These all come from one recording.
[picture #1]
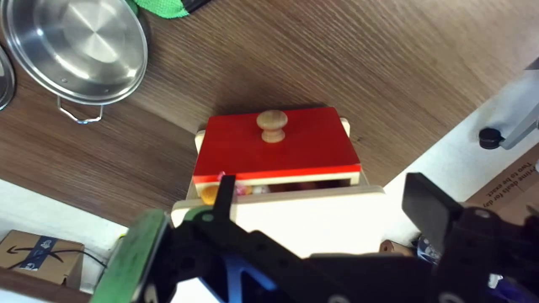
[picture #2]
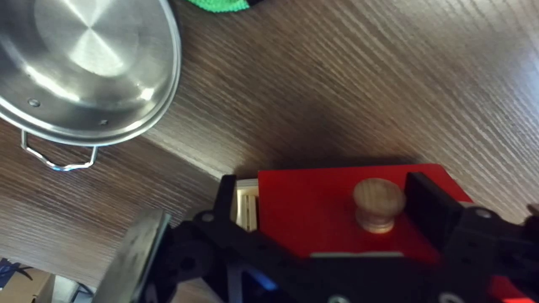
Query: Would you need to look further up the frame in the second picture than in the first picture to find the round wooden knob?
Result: No.
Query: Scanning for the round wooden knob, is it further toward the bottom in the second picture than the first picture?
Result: Yes.
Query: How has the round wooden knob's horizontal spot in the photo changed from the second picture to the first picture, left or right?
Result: Left.
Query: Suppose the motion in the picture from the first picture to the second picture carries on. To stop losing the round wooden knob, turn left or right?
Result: Right.
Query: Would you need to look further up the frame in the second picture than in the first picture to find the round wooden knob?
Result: No.
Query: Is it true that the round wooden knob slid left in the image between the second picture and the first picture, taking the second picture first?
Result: Yes.
